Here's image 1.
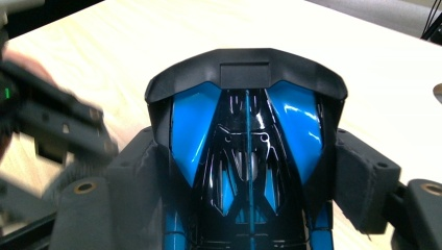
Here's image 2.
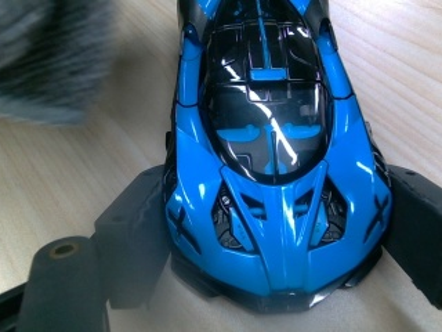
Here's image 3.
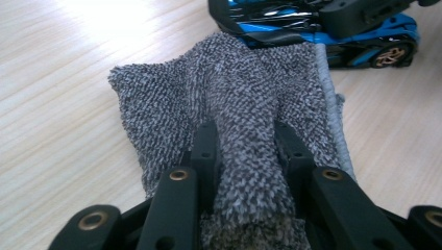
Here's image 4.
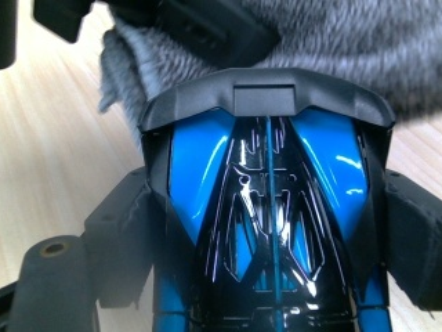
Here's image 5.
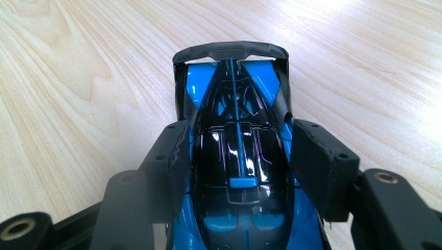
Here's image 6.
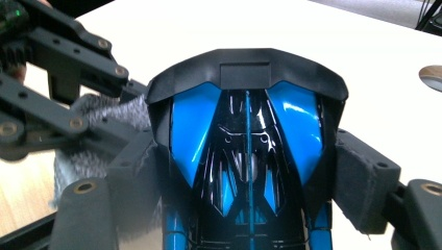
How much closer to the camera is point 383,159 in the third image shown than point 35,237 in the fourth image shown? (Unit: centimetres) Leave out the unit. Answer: 5.4
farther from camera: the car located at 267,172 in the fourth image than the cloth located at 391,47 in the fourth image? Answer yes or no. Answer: no
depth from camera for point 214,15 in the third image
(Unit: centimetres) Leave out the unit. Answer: 13.7
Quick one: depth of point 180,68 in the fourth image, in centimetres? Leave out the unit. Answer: 10.6
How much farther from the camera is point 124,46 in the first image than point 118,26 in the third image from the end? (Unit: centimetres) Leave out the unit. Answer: 24.1
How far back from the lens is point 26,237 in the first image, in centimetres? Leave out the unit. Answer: 5.6
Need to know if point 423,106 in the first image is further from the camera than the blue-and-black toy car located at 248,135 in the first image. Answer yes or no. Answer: yes
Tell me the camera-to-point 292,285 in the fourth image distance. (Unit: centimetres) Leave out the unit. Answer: 7.0
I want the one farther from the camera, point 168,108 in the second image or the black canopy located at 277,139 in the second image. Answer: point 168,108 in the second image
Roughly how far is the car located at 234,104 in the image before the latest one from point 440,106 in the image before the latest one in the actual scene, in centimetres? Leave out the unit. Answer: 14.6
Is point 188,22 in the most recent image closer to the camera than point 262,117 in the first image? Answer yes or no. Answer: no
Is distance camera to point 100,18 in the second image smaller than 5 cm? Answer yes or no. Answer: no
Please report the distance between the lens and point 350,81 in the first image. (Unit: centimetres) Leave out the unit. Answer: 26.8
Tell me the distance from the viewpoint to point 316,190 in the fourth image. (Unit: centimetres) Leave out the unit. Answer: 7.4
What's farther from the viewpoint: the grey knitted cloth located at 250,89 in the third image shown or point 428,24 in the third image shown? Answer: point 428,24 in the third image shown
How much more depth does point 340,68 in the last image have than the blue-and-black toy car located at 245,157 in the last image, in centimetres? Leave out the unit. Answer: 20.7
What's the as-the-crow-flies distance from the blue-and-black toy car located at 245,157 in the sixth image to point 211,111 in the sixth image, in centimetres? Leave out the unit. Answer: 1.8
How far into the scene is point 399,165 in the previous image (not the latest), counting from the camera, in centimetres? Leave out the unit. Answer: 12.9
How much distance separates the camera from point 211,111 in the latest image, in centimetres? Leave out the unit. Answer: 7.5
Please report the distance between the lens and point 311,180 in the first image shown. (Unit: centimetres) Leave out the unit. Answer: 7.3
